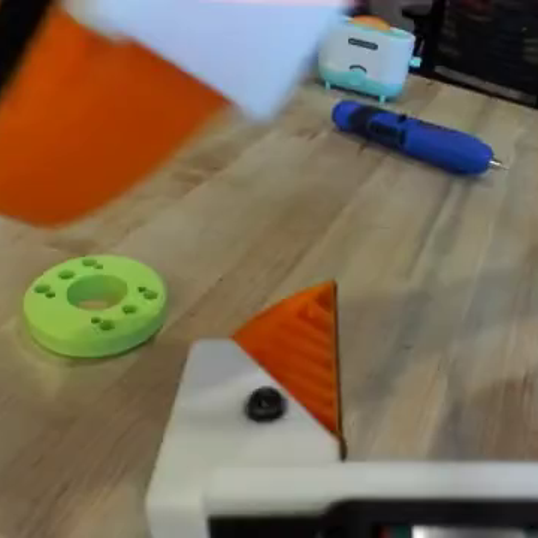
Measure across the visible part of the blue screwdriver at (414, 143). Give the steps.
Actual size ≈ 4.3 cm
Edge pixels: (410, 156), (422, 121)
Size in the image = sqrt((422 - 410)^2 + (156 - 121)^2) = 37 px
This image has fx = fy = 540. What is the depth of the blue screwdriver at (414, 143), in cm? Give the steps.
Distance from the camera = focal length * actual size / size in the image = 540 * 4.3 / 37 = 62.8 cm
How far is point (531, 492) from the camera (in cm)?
11.7
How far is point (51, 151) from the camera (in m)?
0.111
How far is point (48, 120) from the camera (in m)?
0.106
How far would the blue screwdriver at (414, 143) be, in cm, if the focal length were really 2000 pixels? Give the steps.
Distance from the camera = focal length * actual size / size in the image = 2000 * 4.3 / 37 = 232.4 cm
